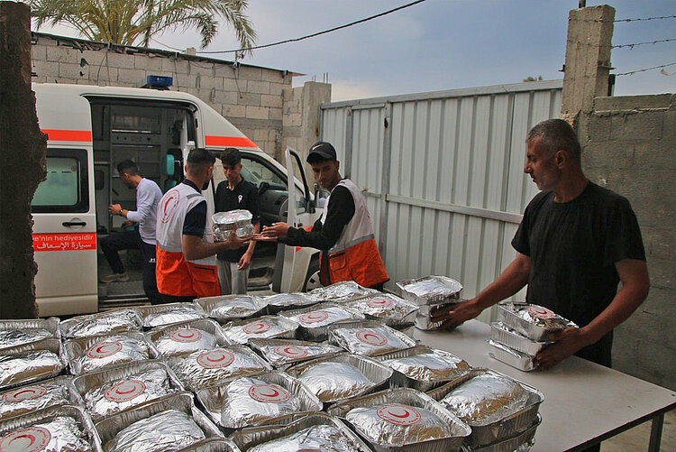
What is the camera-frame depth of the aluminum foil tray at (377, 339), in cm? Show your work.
Edges: (328, 337), (416, 343)
Physical span across the view ≈ 36.6 cm
Span in pixels = sqrt((416 - 328)^2 + (343 - 337)^2) = 88 px
Focal length ≈ 490 px
Depth = focal length * physical span / span in pixels = 490 * 36.6 / 88 = 203.8 cm
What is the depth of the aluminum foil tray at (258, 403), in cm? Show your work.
Edges: (204, 411), (307, 389)
Physical span across the view ≈ 32.1 cm
Span in pixels = sqrt((307 - 204)^2 + (411 - 389)^2) = 105 px
Depth = focal length * physical span / span in pixels = 490 * 32.1 / 105 = 149.8 cm
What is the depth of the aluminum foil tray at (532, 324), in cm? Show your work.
Edges: (497, 305), (578, 327)
Physical span across the view ≈ 36.4 cm
Span in pixels = sqrt((578 - 497)^2 + (327 - 305)^2) = 84 px
Depth = focal length * physical span / span in pixels = 490 * 36.4 / 84 = 212.3 cm
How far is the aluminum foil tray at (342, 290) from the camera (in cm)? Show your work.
Edges: (305, 294), (379, 291)
Physical span across the view ≈ 39.6 cm
Span in pixels = sqrt((379 - 305)^2 + (294 - 291)^2) = 74 px
Depth = focal length * physical span / span in pixels = 490 * 39.6 / 74 = 262.2 cm
